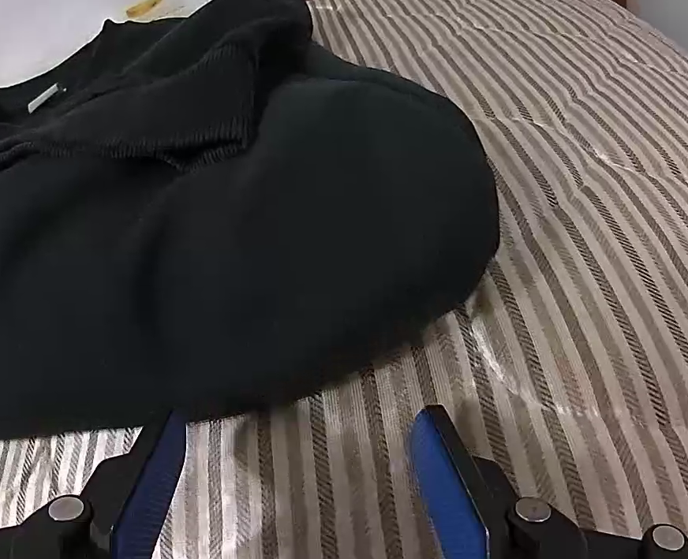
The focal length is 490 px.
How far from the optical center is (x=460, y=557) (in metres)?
0.078

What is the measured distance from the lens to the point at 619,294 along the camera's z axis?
0.446ft

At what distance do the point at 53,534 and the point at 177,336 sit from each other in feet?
0.236

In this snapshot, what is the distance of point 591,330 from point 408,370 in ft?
0.184

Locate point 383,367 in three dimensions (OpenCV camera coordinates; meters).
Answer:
(0.011, 0.025, 0.140)

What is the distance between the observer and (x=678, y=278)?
0.437 ft

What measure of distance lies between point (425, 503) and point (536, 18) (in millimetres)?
294

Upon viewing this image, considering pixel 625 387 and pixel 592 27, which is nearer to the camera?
pixel 625 387

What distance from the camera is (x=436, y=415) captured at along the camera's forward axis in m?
0.110

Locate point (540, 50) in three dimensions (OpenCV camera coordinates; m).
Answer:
(0.113, -0.128, 0.240)

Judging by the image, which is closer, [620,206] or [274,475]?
[274,475]

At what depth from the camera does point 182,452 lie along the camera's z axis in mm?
108

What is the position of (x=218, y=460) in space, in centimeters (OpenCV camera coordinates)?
(-3.5, 5.2, 13.1)

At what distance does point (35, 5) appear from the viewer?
0.374 metres

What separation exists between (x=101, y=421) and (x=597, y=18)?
1.140 ft

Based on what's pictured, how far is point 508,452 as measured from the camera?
0.115 m

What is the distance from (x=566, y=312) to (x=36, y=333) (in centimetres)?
16.1

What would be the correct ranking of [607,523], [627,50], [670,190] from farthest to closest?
[627,50] → [670,190] → [607,523]

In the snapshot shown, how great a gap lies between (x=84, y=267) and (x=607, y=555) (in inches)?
5.82

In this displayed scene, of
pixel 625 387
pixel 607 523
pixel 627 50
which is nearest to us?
pixel 607 523

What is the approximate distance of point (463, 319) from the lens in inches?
5.67

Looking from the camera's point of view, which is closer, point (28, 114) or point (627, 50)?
point (627, 50)

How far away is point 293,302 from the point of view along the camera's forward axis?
0.419 feet
